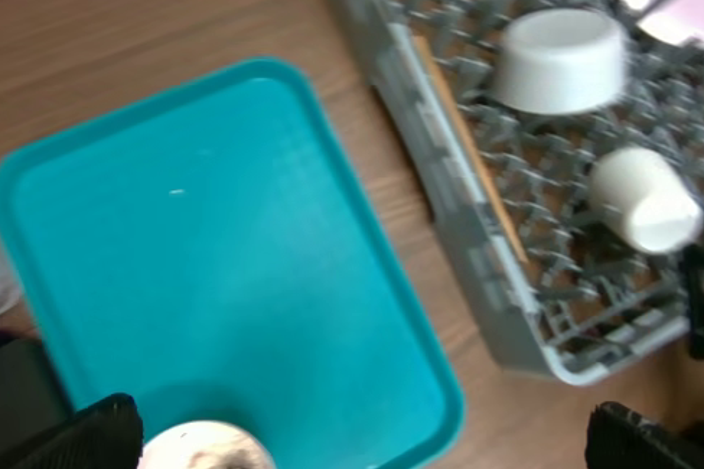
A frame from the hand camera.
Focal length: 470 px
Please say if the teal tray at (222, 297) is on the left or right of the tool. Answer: I'm going with left.
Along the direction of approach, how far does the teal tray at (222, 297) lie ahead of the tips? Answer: Approx. 29.7 centimetres.
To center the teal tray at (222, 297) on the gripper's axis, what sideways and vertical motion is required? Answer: Shift 13.2 centimetres left and 15.3 centimetres down.
